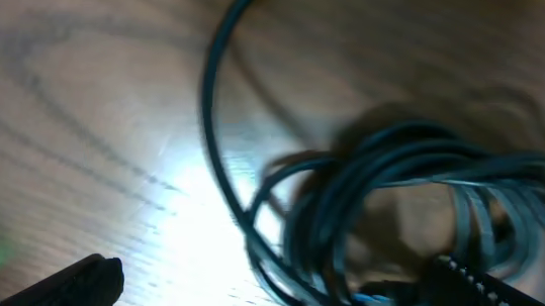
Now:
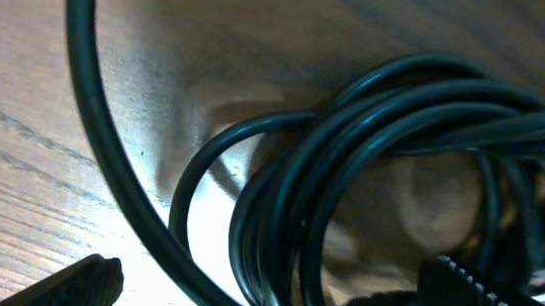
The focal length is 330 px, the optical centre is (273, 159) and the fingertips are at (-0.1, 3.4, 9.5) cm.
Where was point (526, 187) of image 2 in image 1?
[484, 208]
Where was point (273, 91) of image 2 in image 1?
[309, 145]
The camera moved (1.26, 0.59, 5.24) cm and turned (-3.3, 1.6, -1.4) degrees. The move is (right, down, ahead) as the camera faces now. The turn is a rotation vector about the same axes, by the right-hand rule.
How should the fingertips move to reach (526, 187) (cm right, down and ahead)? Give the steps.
Same point in image 1: (484, 208)
Lens distortion: small
Corrected for the turn = (484, 208) rotated by (3.3, -1.6, 1.4) degrees = (469, 193)
Parallax in x = 469 - 526 = -57 px
Pixels from centre = 469 - 273 = 196 px
Depth = (focal length * move right - pixels from centre * move ahead) / parallax = (330 * 1.26 - 196 * 5.24) / (-57) = (415.8 - 1027.04) / (-57) = -611.24 / (-57) = 10.7 cm
Right of the camera = (x - centre x) * depth / focal length = (526 - 273) * 10.7 / 330 = 8.2 cm
Down from the camera = (y - centre y) * depth / focal length = (187 - 159) * 10.7 / 330 = 0.9 cm
Offset = (right, down, depth) - fingertips = (8.2, 0.9, 10.7) - (-0.1, 3.4, 9.5) = (8.3, -2.5, 1.2) cm
Would closing now pinch that exact spot? no
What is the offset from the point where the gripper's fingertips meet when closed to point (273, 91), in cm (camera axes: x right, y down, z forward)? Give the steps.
Same point in image 1: (309, 145)
Lens distortion: small
Corrected for the turn = (309, 145) rotated by (3.3, -1.6, 1.4) degrees = (300, 127)
Parallax in y = 127 - 91 = 36 px
Pixels from centre = 127 - 159 = -32 px
Depth = (focal length * move down - pixels from centre * move ahead) / parallax = (330 * 0.59 - (-32) * 5.24) / 36 = (194.7 - (-167.68)) / 36 = 362.38 / 36 = 10.1 cm
Right of the camera = (x - centre x) * depth / focal length = (273 - 273) * 10.1 / 330 = 0.0 cm
Down from the camera = (y - centre y) * depth / focal length = (91 - 159) * 10.1 / 330 = -2.1 cm
Offset = (right, down, depth) - fingertips = (0.0, -2.1, 10.1) - (-0.1, 3.4, 9.5) = (0.1, -5.5, 0.6) cm
Would closing now pinch that exact spot? no
